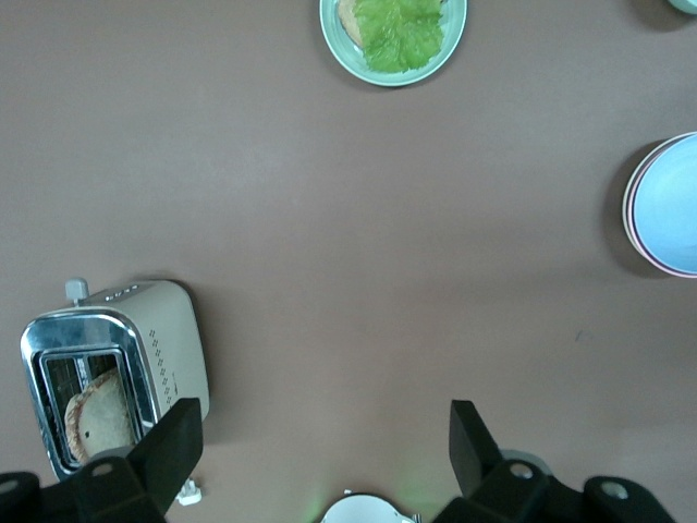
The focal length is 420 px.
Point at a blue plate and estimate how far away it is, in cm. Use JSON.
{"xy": [670, 208], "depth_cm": 61.5}
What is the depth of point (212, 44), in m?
0.606
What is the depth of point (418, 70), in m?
0.599
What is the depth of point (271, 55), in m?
0.607
